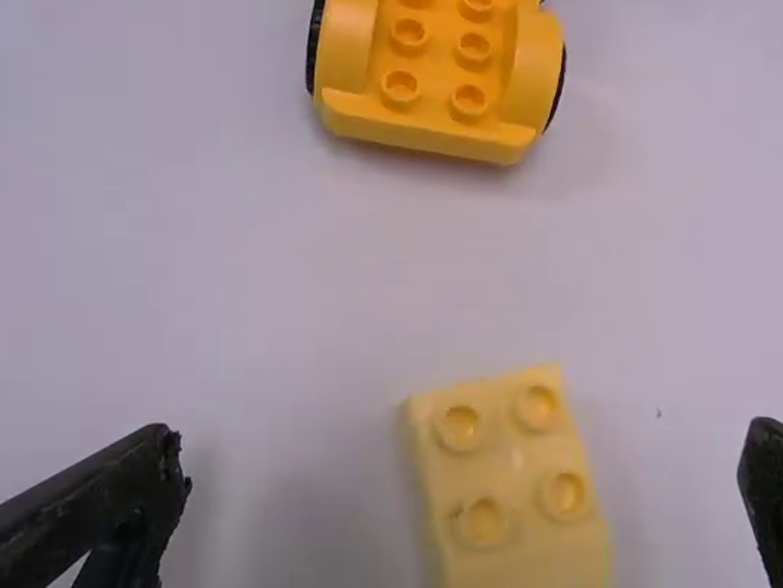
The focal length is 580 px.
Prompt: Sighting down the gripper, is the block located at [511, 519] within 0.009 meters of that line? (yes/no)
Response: no

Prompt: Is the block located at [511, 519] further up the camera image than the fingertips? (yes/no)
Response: no

